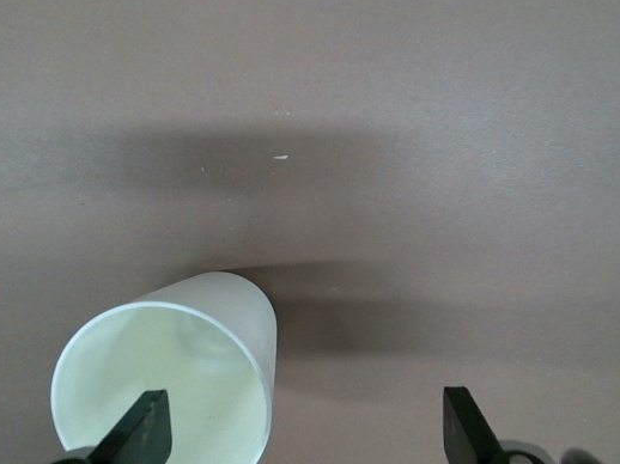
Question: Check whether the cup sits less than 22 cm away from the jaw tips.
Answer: Yes.

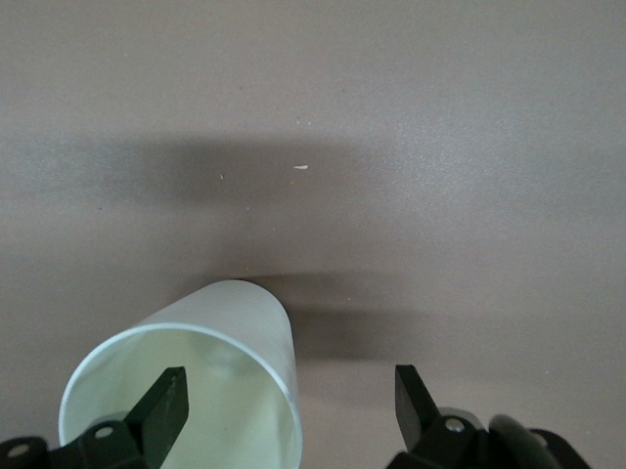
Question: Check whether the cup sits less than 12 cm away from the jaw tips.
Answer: Yes.

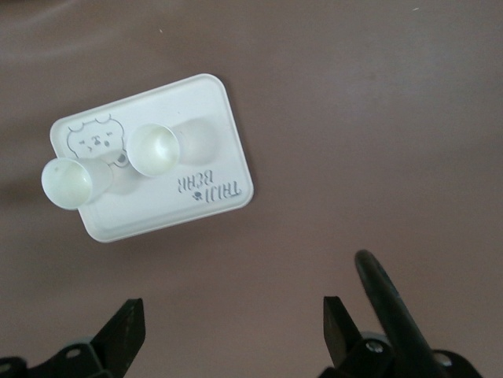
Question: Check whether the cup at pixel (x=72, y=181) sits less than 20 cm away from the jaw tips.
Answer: No.

